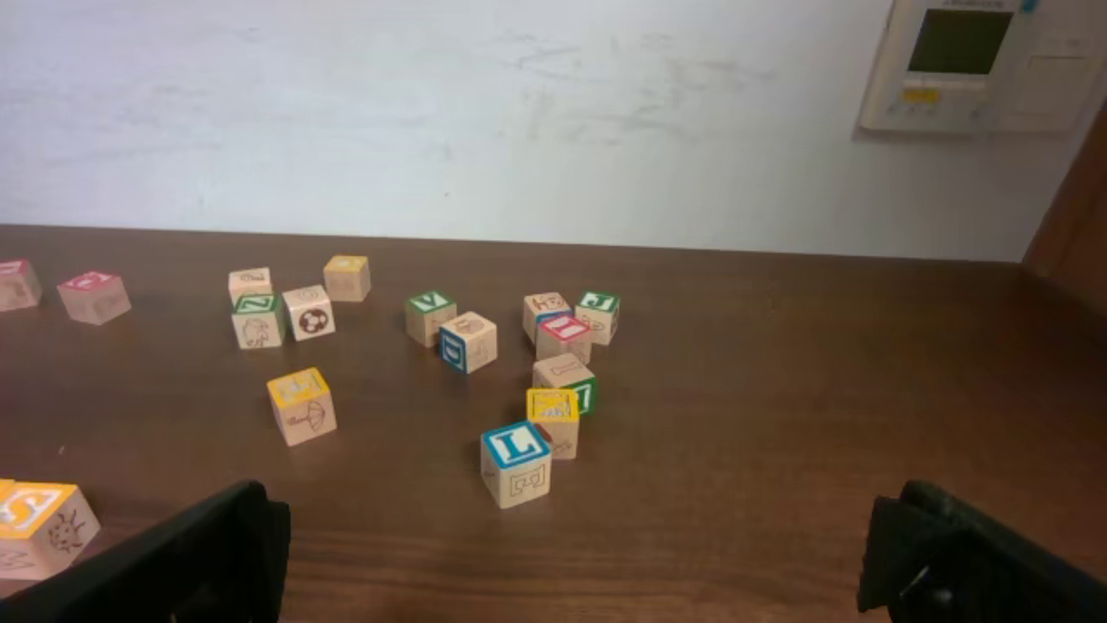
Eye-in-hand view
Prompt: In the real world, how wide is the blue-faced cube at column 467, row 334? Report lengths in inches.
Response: Around 1.7 inches across.

